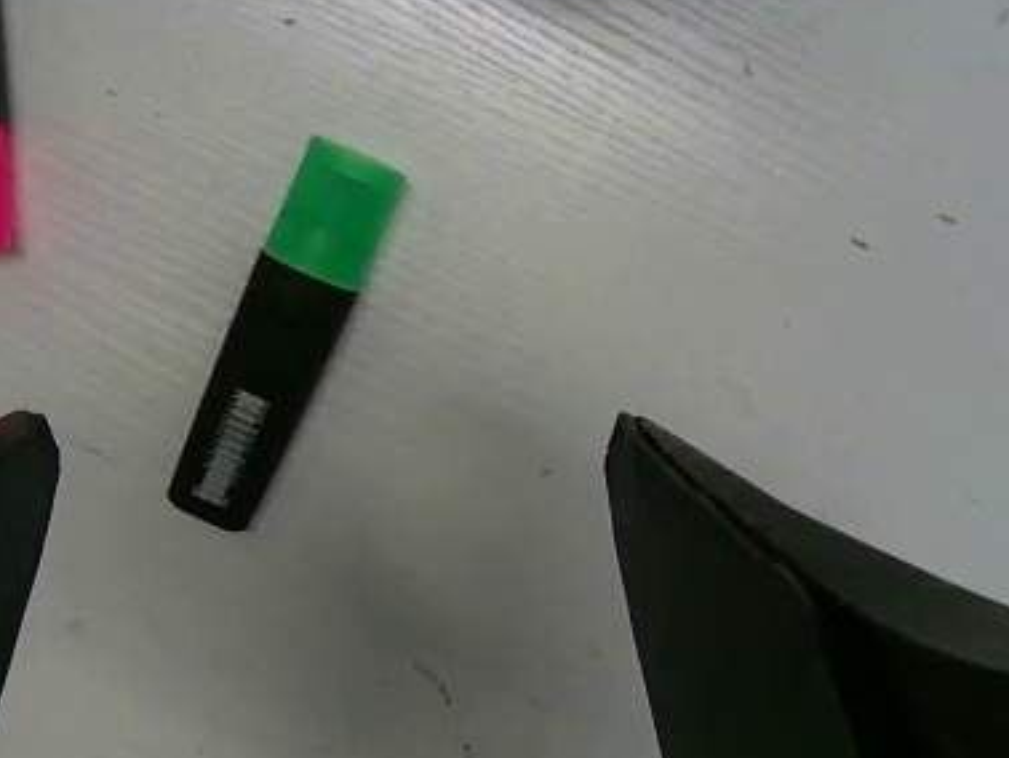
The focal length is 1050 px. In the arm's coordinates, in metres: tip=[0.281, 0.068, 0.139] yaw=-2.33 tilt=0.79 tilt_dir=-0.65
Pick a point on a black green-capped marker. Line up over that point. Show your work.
Black green-capped marker: pixel (310, 273)
Where the gripper would land: (401, 338)
Offset right in the image ≈ -0.021 m
Offset up in the image ≈ 0.018 m
Image right, in the arm's axes = (cos(yaw), sin(yaw)) = (cos(-2.33), sin(-2.33)) = (-0.688, -0.725)
Image up, in the arm's axes = (-sin(yaw), cos(yaw)) = (0.725, -0.688)
Move = offset right × image right + offset up × image up = -0.021 × (-0.688, -0.725) + 0.018 × (0.725, -0.688) = (0.027, 0.003) m
New position = tip + move = (0.281, 0.068) + (0.027, 0.003) = (0.308, 0.071) m
Length of the move = √(0.027² + 0.003²) = 0.027 m
Already lined up (within 0.02 m)? 0.027 ≥ 0.02, so no
